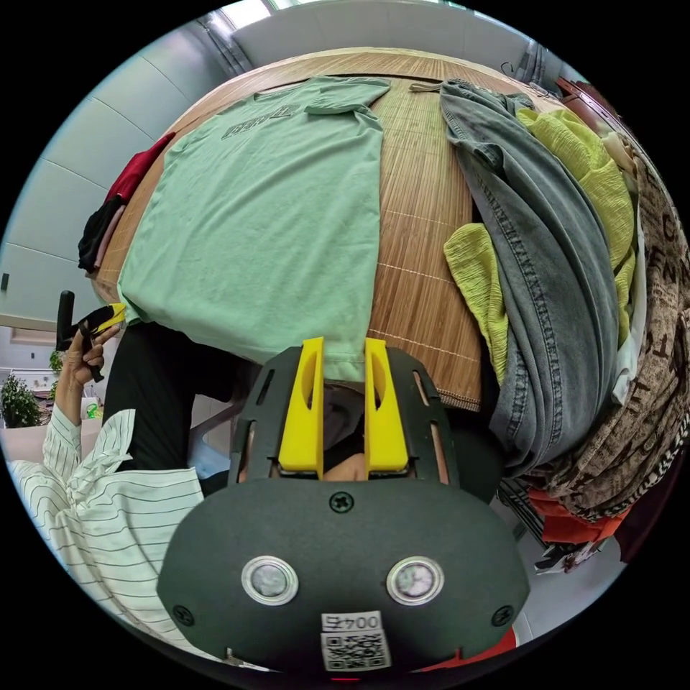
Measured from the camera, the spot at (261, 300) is 18.5cm away.
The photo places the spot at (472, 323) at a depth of 17.4cm.
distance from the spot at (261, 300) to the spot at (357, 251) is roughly 10.9cm
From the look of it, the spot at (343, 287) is 18.5cm from the camera.
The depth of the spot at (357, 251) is 19.0cm.
